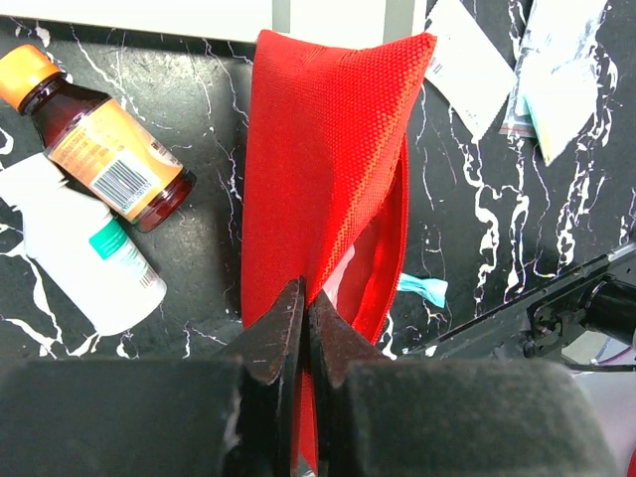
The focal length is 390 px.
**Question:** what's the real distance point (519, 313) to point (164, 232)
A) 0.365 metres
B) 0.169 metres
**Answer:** A) 0.365 metres

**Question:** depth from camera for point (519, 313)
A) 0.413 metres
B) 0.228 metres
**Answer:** A) 0.413 metres

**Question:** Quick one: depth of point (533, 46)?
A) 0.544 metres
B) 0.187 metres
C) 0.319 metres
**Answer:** C) 0.319 metres

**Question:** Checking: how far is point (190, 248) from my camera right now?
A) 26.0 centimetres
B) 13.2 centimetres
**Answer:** A) 26.0 centimetres

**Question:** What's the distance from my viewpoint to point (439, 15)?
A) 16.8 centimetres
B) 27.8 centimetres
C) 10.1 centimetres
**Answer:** B) 27.8 centimetres

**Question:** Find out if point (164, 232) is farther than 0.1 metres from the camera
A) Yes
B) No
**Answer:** A) Yes

